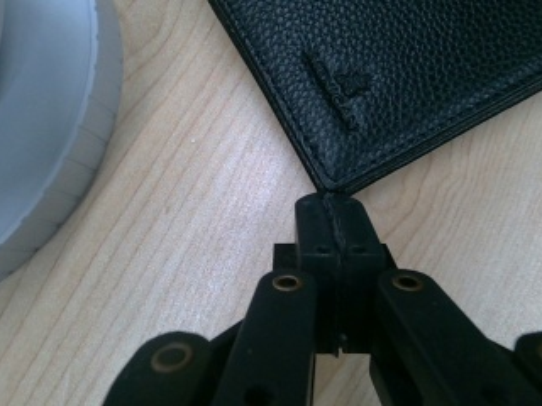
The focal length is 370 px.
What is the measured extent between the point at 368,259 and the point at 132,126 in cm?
9.1

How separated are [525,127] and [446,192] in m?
0.04

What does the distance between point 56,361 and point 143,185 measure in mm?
60

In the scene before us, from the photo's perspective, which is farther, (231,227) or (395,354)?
(231,227)

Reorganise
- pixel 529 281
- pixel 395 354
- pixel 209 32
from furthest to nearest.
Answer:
pixel 209 32 > pixel 529 281 > pixel 395 354

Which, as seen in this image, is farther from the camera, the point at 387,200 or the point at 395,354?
the point at 387,200

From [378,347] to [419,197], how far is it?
0.185ft

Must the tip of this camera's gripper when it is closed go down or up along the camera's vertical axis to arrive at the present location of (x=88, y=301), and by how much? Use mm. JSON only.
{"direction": "down", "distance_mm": 23}

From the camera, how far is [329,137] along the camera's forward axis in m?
0.11

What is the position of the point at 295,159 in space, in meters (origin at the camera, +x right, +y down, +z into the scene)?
(0.008, -0.014, 0.120)

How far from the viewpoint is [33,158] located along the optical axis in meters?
0.11

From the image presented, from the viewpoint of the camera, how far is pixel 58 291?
11.8 centimetres

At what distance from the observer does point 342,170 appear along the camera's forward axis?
9.9cm

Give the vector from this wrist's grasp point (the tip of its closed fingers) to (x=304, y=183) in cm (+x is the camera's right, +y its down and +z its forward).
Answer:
(-0.4, -1.4, 0.6)

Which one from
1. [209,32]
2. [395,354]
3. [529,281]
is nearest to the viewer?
[395,354]

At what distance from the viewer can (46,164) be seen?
0.364 feet

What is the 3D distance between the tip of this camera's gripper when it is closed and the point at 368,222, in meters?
0.03

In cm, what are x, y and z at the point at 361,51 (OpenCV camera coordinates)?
(2.9, -4.9, 11.7)

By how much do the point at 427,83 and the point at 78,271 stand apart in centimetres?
12.5

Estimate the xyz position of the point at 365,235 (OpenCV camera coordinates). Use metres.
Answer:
(0.021, 0.007, 0.080)

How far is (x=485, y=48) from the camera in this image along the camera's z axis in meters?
0.11

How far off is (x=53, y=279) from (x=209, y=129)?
0.225ft

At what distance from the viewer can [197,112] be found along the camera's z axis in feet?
0.41

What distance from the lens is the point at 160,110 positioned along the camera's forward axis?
4.94 inches

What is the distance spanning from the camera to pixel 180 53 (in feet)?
0.42

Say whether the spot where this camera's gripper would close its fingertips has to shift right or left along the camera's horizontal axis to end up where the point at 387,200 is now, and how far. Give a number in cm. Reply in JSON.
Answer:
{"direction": "right", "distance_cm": 2.2}
